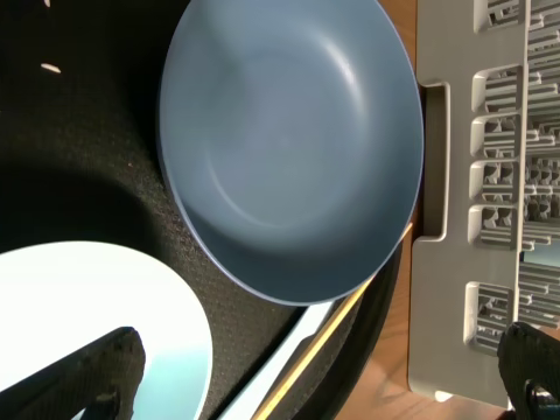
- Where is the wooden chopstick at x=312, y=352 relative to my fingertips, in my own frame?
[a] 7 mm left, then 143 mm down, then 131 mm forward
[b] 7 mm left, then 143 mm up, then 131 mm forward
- a
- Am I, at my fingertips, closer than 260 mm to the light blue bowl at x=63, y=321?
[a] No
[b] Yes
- b
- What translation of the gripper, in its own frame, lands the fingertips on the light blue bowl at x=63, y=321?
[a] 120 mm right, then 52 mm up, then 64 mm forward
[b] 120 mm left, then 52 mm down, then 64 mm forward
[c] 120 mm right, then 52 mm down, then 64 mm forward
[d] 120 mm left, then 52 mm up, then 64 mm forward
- b
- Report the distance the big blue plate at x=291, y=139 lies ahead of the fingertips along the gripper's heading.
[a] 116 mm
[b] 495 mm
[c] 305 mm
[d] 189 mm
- d
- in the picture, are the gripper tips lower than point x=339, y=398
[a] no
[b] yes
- a
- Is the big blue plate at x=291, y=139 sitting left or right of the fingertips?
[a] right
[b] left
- b
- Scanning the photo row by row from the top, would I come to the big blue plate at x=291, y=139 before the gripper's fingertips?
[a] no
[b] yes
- b
